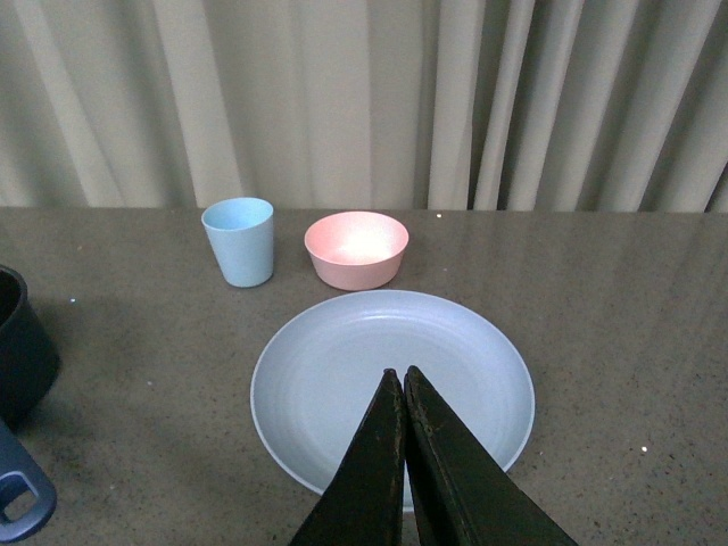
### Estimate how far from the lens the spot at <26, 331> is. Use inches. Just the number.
14.7

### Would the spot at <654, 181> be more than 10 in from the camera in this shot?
yes

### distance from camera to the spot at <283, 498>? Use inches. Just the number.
12.4

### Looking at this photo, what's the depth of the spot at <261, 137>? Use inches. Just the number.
25.4

